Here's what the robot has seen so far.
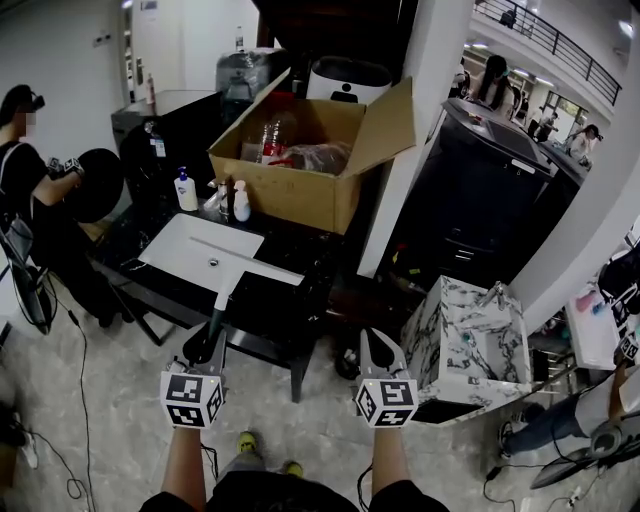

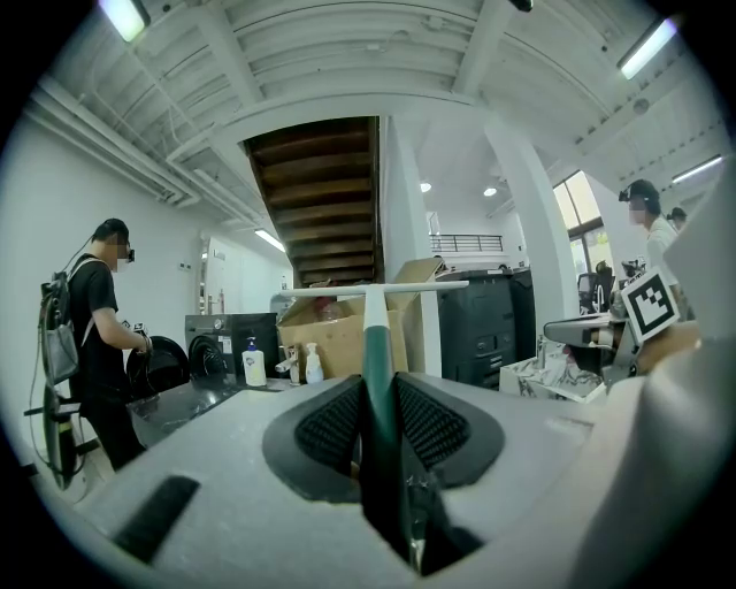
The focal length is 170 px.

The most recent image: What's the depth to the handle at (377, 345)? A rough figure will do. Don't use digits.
Twelve centimetres
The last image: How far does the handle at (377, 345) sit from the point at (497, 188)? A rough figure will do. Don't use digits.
Seven hundred sixteen centimetres
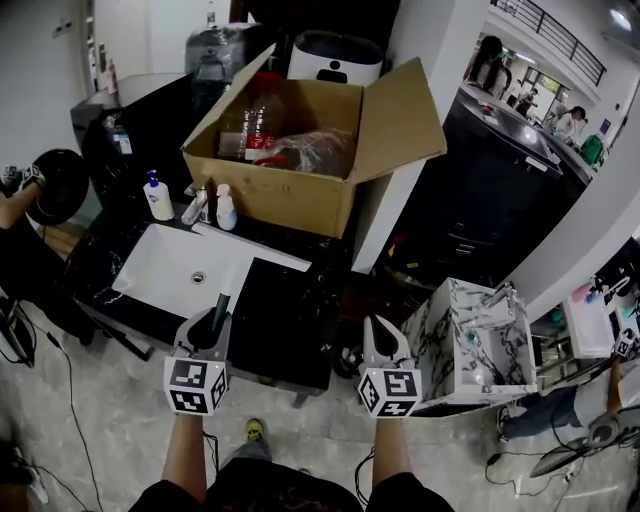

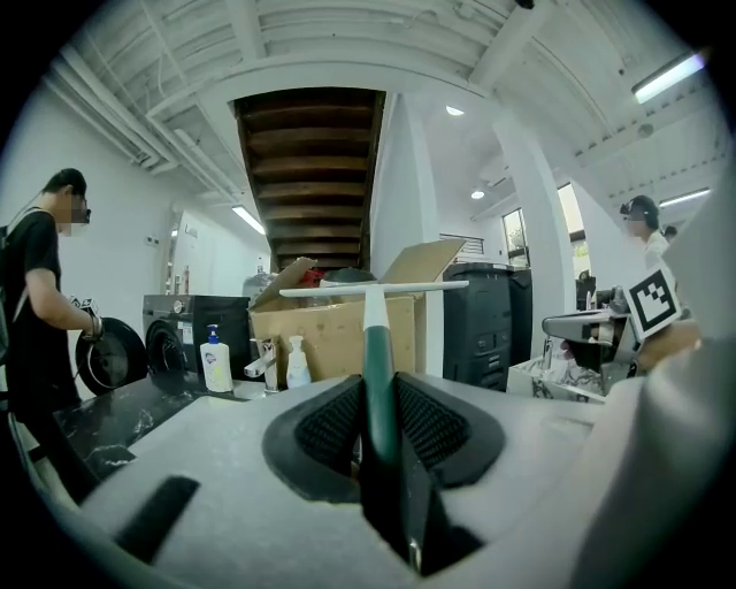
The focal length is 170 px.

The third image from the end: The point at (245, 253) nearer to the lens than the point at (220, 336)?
Nope
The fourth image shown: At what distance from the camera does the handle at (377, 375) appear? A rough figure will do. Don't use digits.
Ten centimetres
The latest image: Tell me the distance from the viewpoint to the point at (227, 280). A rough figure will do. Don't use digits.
Two hundred sixty-one centimetres
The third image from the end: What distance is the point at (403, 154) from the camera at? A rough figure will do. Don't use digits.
One hundred centimetres
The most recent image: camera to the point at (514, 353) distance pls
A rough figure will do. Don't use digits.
One hundred ten centimetres
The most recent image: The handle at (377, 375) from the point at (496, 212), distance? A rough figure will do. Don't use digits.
Seven hundred seventy-three centimetres
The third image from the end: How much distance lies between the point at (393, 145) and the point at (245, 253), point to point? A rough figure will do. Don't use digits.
Three hundred sixteen centimetres
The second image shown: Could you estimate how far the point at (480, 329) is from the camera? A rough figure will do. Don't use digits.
Ninety-eight centimetres
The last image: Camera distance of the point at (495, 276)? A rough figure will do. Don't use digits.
Ninety-seven centimetres
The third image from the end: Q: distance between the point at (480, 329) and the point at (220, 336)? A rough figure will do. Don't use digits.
One hundred sixty-four centimetres
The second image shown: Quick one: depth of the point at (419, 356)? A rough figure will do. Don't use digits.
Ninety-eight centimetres
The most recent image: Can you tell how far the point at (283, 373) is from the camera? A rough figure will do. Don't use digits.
Forty-eight centimetres
